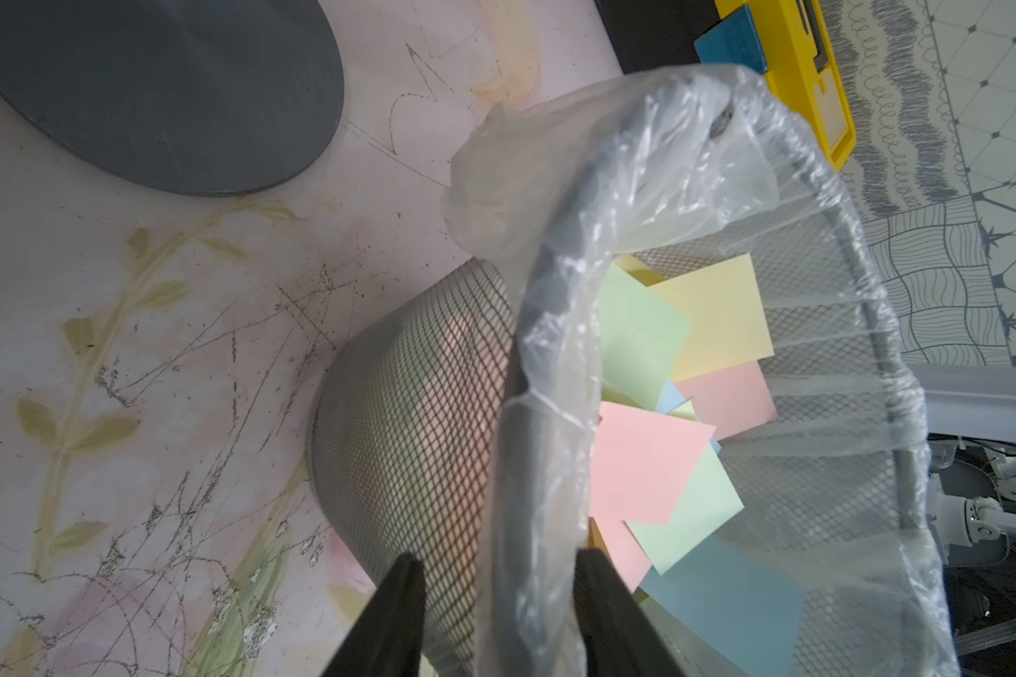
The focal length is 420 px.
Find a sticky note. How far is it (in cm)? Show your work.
Location: (730, 597)
Endpoints: (709, 645), (767, 566)
Apparent size = √((767 - 709)² + (645 - 566)²) = 98 px
Real size ≈ 5.0 cm
Distance = focal length × real size / apparent size = 420 × 5.0 / 98 = 21.4 cm
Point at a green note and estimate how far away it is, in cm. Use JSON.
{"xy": [642, 323], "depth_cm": 19.5}
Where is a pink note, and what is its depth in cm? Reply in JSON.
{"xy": [730, 394], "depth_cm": 22.8}
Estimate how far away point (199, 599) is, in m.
0.248
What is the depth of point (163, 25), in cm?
26.0
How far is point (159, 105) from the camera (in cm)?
25.5
